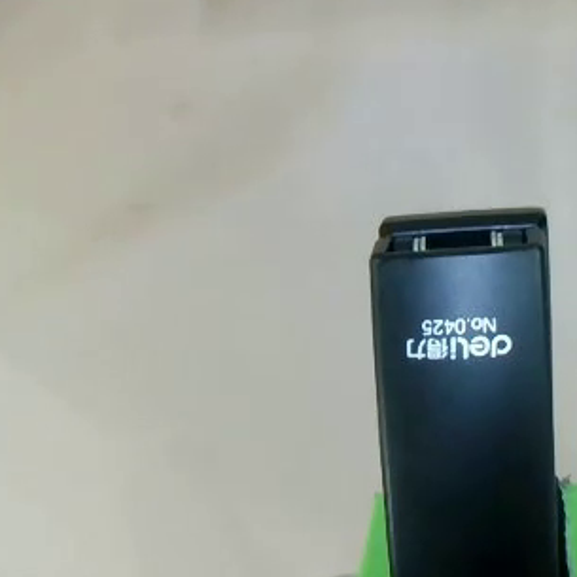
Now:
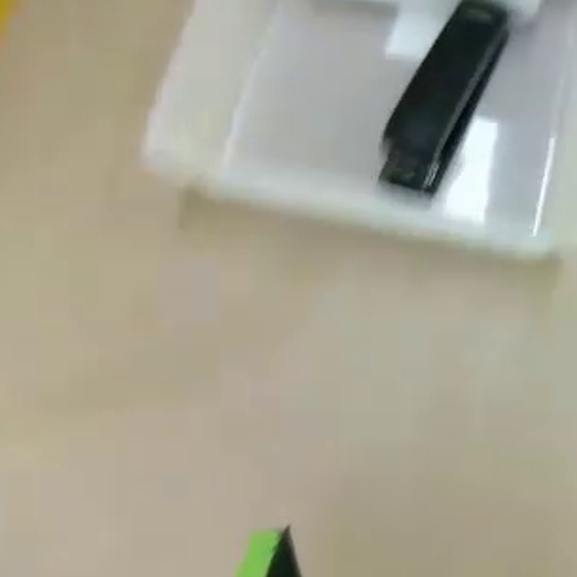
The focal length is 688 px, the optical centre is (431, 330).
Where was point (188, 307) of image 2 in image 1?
[224, 83]
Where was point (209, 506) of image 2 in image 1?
[275, 279]
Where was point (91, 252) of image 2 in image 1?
[119, 65]
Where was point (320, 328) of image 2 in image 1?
[365, 65]
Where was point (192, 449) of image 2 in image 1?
[248, 222]
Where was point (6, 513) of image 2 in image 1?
[58, 357]
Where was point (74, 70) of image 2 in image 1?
out of view
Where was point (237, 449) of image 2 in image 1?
[297, 208]
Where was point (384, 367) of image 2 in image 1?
[441, 88]
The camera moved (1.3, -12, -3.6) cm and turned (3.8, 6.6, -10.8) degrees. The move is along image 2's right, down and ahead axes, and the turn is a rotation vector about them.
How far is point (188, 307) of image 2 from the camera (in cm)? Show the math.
In image 1: (224, 83)
Lens distortion: too large to triangulate
Depth by eye ≈ 37.4 cm
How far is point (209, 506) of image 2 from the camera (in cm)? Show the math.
In image 1: (275, 279)
Lens distortion: too large to triangulate
Depth by eye ≈ 36.3 cm
